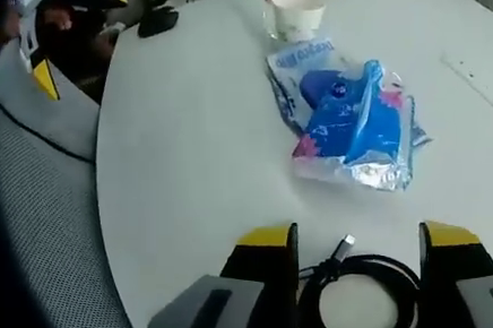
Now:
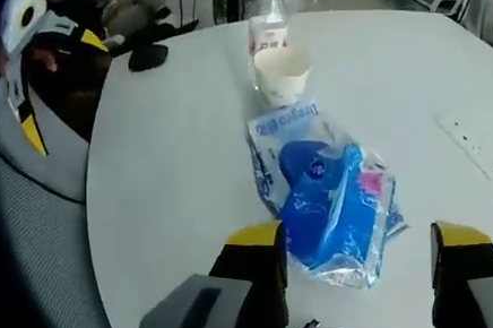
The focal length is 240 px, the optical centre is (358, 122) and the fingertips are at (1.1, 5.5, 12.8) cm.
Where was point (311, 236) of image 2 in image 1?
[341, 139]
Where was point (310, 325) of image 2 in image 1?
[344, 241]
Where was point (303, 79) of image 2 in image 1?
[319, 14]
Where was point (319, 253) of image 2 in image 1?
[352, 148]
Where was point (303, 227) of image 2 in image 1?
[332, 134]
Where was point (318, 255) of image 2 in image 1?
[351, 149]
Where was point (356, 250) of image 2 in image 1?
[388, 149]
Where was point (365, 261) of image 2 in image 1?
[398, 159]
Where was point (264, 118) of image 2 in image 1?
[283, 52]
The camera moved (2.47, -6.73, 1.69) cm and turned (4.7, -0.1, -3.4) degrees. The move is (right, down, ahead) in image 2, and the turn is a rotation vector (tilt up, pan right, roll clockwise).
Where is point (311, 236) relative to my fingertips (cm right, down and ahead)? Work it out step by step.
Match in image 1: (341, 139)
Lens distortion: too large to triangulate
Depth ≈ 18.2 cm
Right of the camera ≈ -3.9 cm
Down from the camera ≈ 9.6 cm
From the fingertips = (right, down, depth) - fingertips = (-3.9, 9.6, 18.2) - (1.1, 5.5, 12.8) = (-5.0, 4.1, 5.4) cm
Is that point where the fingertips would close? no
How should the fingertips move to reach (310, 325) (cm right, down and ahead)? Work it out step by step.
Match in image 1: (344, 241)
Lens distortion: too large to triangulate
Depth ≈ 14.8 cm
Right of the camera ≈ -4.1 cm
Down from the camera ≈ 17.5 cm
From the fingertips = (right, down, depth) - fingertips = (-4.1, 17.5, 14.8) - (1.1, 5.5, 12.8) = (-5.2, 12.0, 2.0) cm
Is that point where the fingertips would close? no
